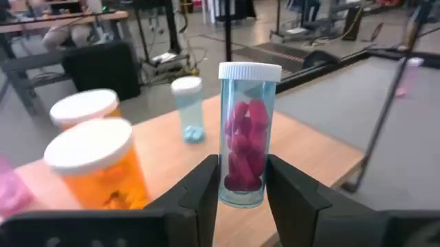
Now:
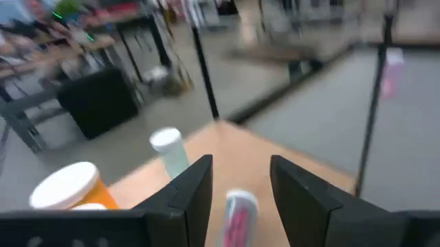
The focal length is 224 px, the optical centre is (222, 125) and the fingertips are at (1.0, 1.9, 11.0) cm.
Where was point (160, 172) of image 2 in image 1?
[168, 125]
